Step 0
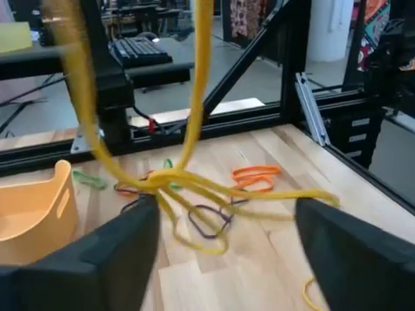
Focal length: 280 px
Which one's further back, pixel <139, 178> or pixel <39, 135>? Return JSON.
{"result": "pixel <39, 135>"}
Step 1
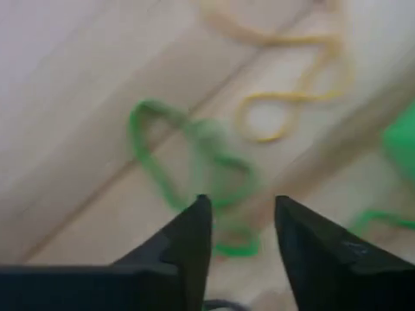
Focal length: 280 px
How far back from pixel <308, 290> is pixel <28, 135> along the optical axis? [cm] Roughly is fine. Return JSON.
{"result_cm": 7}
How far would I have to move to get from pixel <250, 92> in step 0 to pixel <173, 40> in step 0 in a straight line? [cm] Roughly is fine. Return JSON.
{"result_cm": 184}
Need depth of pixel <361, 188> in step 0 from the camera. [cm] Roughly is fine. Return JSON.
{"result_cm": 40}
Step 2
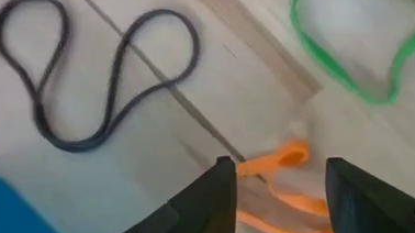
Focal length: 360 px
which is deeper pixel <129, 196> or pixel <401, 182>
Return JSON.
{"result": "pixel <129, 196>"}
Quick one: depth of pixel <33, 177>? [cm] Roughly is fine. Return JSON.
{"result_cm": 17}
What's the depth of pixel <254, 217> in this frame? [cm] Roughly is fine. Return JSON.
{"result_cm": 15}
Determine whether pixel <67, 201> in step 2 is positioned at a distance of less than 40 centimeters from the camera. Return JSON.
{"result": true}
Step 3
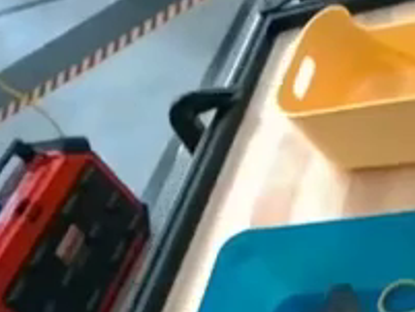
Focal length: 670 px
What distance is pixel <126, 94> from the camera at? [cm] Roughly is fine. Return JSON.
{"result_cm": 279}
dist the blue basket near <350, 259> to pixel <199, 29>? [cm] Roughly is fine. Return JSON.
{"result_cm": 251}
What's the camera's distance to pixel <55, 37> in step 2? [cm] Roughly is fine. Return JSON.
{"result_cm": 16}
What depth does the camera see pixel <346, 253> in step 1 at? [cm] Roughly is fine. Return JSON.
{"result_cm": 6}
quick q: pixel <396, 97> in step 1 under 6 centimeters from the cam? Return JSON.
{"result": false}
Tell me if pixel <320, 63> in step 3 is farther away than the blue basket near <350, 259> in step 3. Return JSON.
{"result": true}
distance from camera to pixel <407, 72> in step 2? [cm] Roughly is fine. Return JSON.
{"result_cm": 13}
